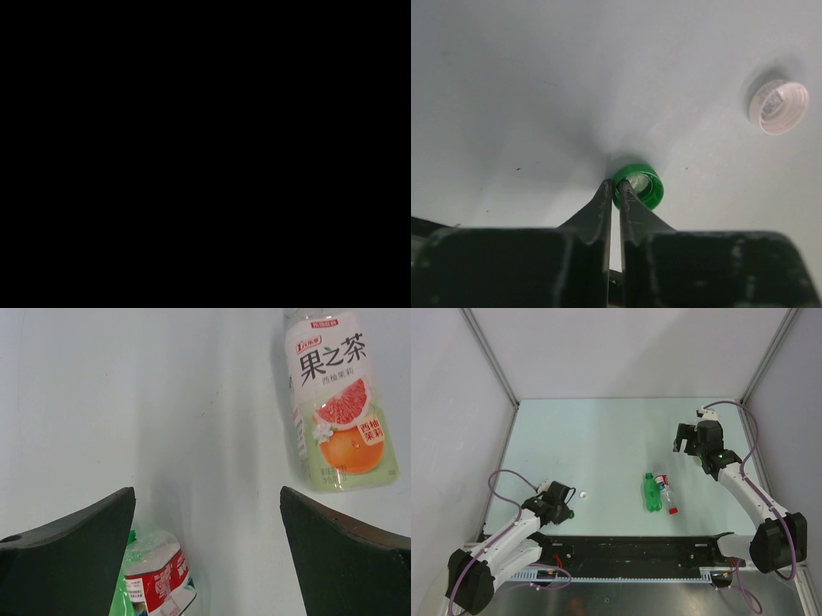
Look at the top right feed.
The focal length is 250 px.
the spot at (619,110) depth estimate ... 13.0 centimetres
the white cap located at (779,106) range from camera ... 14.8 centimetres
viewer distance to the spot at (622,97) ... 12.7 centimetres
